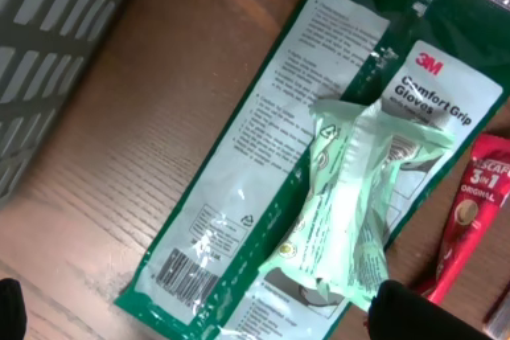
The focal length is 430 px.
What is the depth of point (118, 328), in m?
0.322
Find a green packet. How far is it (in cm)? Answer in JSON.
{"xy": [406, 37], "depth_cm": 26.1}
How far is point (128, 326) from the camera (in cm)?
32.1
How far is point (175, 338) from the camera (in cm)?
30.5
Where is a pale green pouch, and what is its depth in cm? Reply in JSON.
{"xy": [329, 255], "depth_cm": 24.5}
